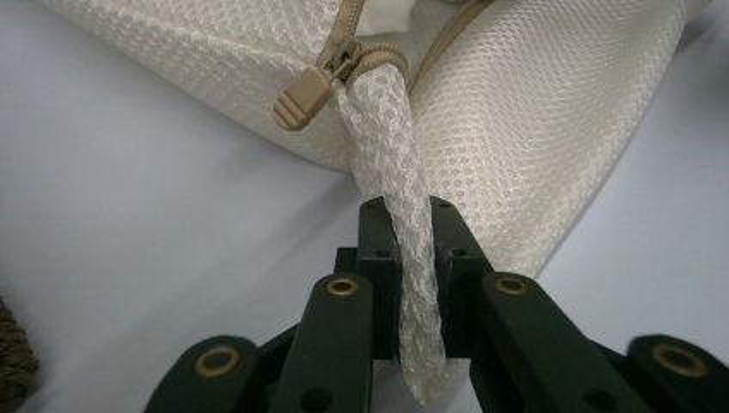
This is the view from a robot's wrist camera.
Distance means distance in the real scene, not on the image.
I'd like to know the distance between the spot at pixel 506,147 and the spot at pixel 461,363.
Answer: I'd say 7.6 centimeters.
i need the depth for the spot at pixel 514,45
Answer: About 15.9 centimeters.
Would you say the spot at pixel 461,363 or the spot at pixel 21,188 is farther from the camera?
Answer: That would be the spot at pixel 21,188.
